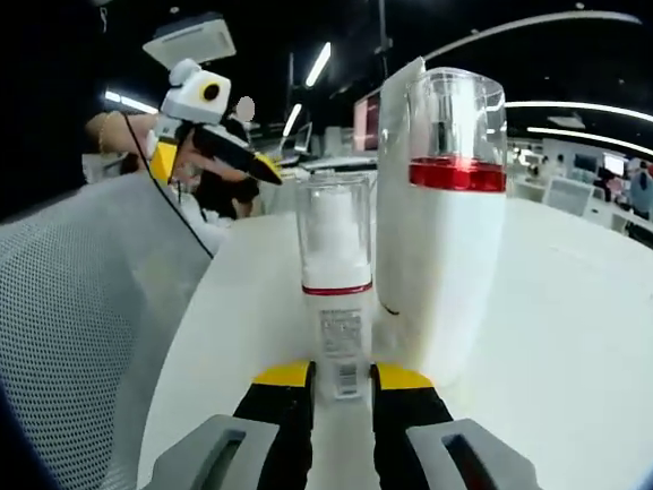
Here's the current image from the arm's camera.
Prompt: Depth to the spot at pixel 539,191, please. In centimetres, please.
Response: 163.3

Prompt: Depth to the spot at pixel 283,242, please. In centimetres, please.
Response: 41.1

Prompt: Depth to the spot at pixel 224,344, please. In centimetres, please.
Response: 17.6

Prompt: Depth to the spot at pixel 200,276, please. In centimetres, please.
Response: 33.2

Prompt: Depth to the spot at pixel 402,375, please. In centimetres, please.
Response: 8.9

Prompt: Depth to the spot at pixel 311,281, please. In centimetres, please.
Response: 9.1

